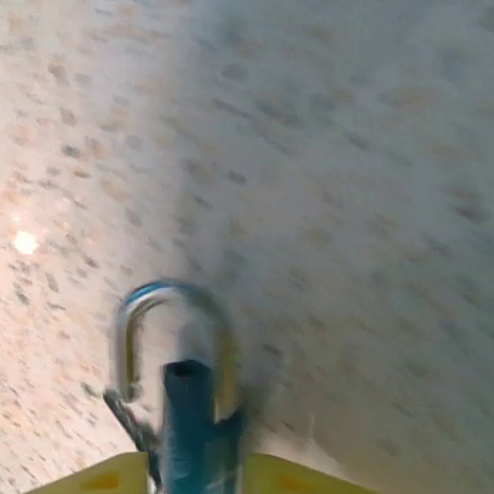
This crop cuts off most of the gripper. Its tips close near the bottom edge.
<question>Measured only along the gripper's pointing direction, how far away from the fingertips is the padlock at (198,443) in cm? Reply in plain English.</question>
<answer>Along the tool axis, the padlock at (198,443) sits beyond the tool tip by 0.8cm.</answer>
